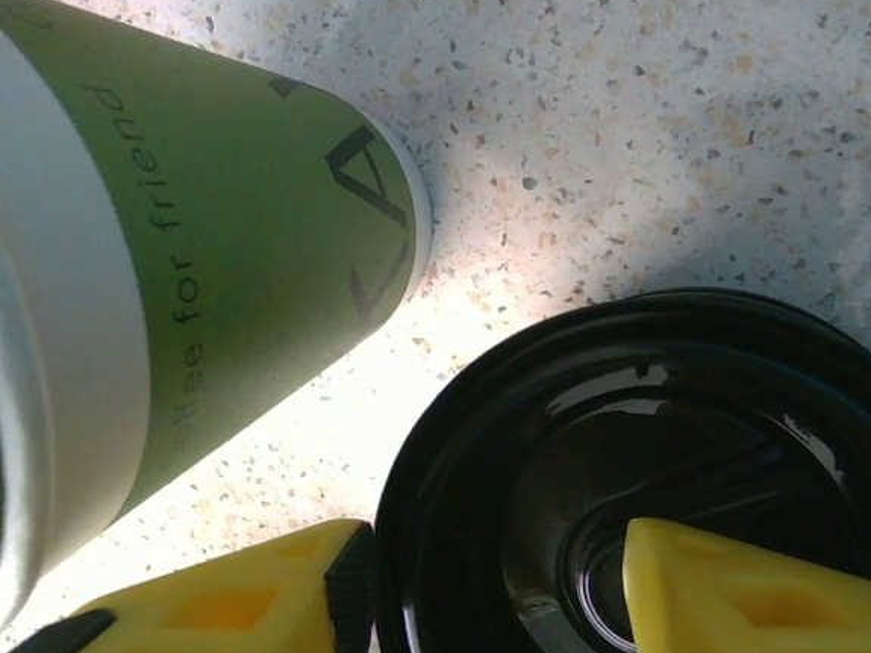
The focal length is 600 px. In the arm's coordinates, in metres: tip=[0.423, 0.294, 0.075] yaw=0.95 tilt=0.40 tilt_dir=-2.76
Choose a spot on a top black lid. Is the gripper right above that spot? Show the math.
Top black lid: pixel (682, 455)
Going straight down, the gripper lands at: (514, 514)
Gap right in the picture ≈ 0.026 m
Gap up in the picture ≈ 0.014 m
Picture right, in the arm's axes = (cos(yaw), sin(yaw)) = (cos(0.95), sin(0.95)) = (0.582, 0.813)
Picture up, in the arm's axes = (-sin(yaw), cos(yaw)) = (-0.813, 0.582)
Move = gap right × picture right + gap up × picture up = 0.026 × (0.582, 0.813) + 0.014 × (-0.813, 0.582) = (0.004, 0.029) m
Target = tip + move = (0.423, 0.294) + (0.004, 0.029) = (0.427, 0.323) m
Distance to move = √(0.004² + 0.029²) = 0.029 m
Lined up (within 0.02 m)? 0.029 ≥ 0.02, so no
